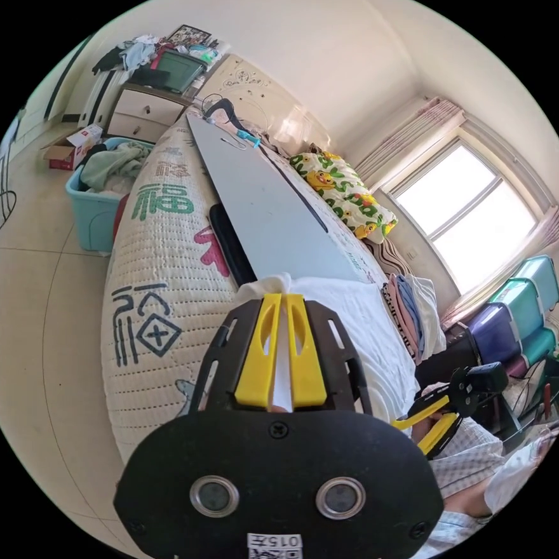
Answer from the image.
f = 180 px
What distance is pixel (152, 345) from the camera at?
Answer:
13.7 centimetres from the camera.
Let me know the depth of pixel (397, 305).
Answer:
I'd say 81.7 centimetres.
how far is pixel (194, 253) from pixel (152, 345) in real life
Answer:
~13.7 centimetres
